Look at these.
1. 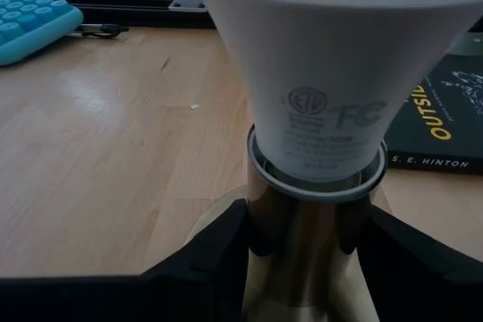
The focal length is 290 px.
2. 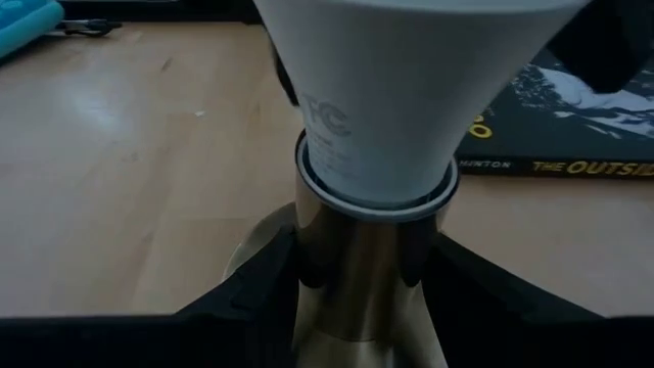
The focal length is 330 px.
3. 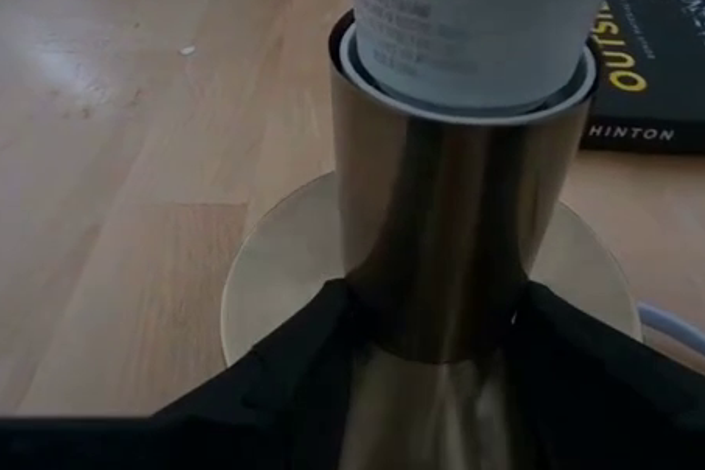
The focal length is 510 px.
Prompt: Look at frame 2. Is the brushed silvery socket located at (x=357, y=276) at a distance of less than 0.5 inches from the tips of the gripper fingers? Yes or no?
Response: No

